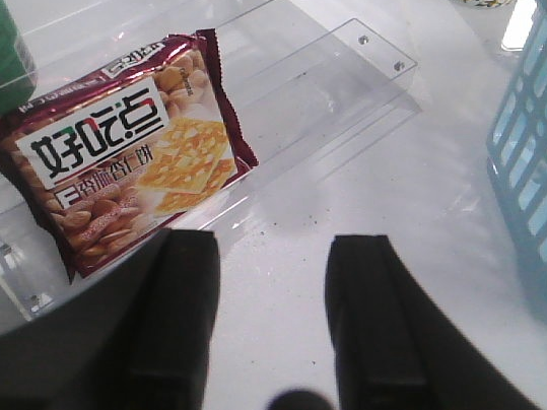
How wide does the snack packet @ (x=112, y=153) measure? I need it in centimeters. 13.4 cm
